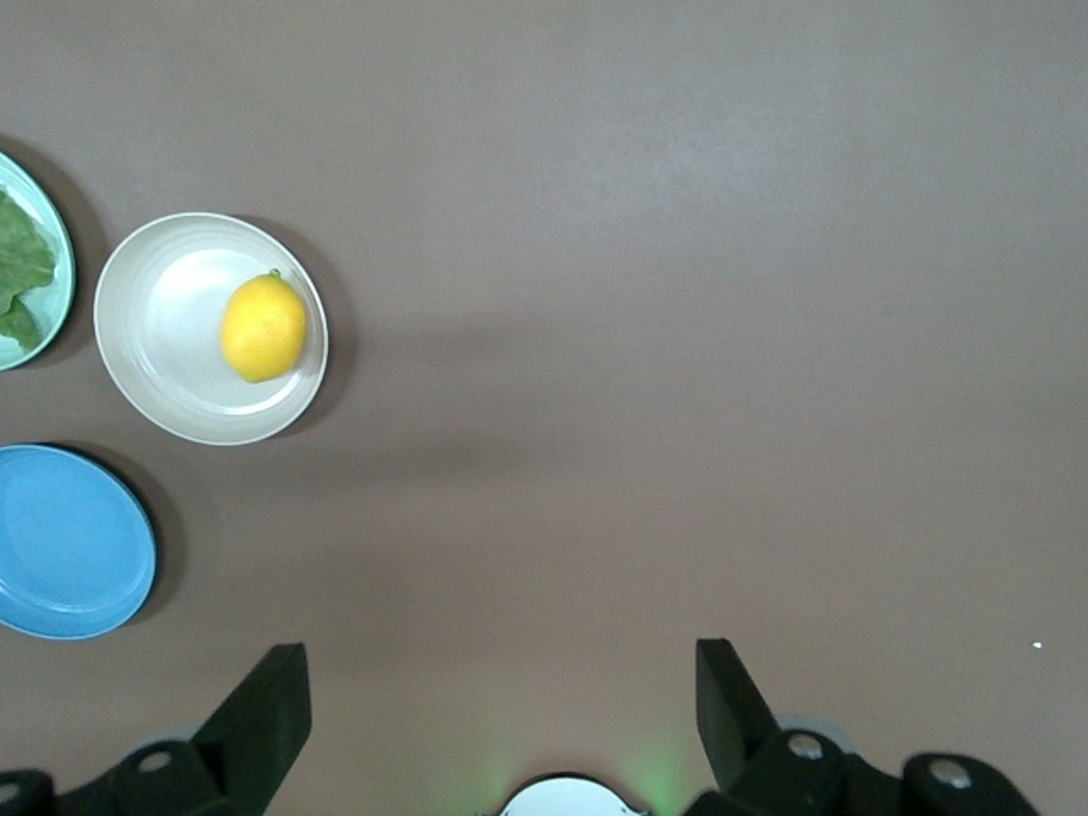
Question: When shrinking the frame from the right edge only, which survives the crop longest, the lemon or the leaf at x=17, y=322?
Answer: the leaf

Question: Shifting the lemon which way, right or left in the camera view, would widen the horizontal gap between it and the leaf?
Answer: right

